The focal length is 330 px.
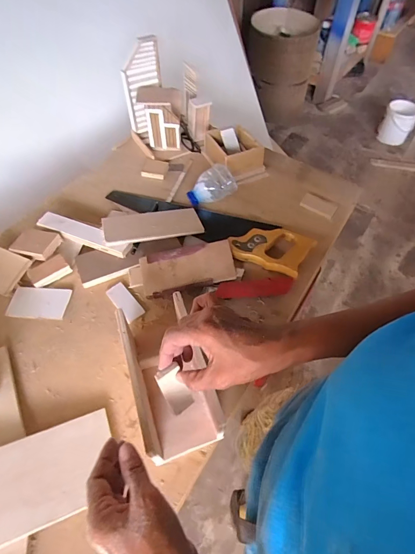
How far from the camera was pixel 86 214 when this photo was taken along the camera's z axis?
63.9cm

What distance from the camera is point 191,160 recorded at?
728 millimetres

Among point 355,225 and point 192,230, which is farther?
point 355,225

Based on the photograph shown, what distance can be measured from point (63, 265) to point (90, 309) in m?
0.091

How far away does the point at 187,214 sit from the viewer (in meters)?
0.611

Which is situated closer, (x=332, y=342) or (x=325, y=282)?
(x=332, y=342)

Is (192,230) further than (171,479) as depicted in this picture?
Yes

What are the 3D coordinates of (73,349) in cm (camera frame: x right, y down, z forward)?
(-19.6, 10.6, 48.0)

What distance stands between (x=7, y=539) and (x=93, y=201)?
0.528 m

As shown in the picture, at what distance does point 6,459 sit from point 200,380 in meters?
0.269

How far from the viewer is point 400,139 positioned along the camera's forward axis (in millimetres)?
2043

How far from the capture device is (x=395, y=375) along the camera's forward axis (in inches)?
8.04

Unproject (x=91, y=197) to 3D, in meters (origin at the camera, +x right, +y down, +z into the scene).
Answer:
(-0.234, -0.160, 0.663)

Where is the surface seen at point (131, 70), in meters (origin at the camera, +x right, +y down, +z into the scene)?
(-0.155, -0.420, 0.668)

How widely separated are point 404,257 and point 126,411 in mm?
1528

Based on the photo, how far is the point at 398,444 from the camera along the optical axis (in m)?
0.183

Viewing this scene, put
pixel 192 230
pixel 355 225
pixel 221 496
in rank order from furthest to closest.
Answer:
pixel 355 225, pixel 221 496, pixel 192 230

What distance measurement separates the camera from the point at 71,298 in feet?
1.733

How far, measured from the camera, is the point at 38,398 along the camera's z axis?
44.3 centimetres

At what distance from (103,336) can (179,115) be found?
0.562 metres

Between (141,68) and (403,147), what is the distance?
1.943 m

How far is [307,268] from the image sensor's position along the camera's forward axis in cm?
56.1

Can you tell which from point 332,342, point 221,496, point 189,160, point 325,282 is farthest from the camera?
point 325,282
